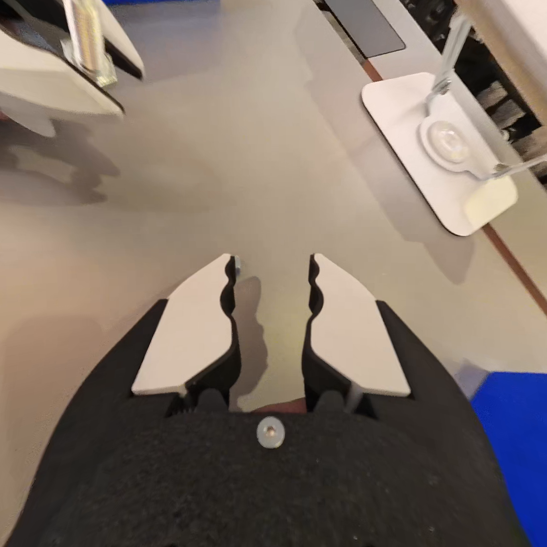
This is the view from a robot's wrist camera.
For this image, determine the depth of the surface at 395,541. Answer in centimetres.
3.7cm.
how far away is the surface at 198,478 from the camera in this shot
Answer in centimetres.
4.3cm.
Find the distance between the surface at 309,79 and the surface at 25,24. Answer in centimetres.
25.5cm.
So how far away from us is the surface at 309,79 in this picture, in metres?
0.272m.
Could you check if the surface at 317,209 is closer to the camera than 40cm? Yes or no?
Yes.
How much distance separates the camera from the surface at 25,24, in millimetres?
176mm.
